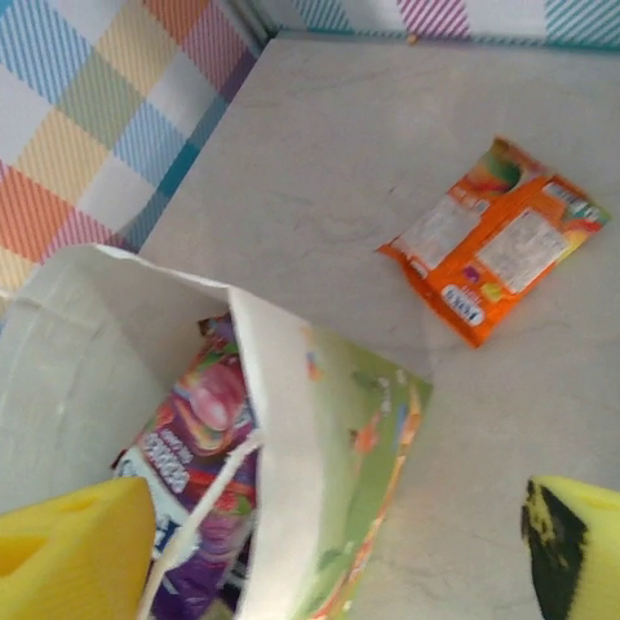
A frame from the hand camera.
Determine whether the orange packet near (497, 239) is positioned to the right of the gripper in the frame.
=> Yes.
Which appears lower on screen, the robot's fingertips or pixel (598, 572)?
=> Pixel (598, 572).
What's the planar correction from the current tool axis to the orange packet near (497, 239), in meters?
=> Right: 0.140 m; down: 0.062 m.
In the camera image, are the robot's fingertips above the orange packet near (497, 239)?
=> No.
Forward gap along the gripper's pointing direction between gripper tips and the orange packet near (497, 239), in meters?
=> Around 0.344 m.
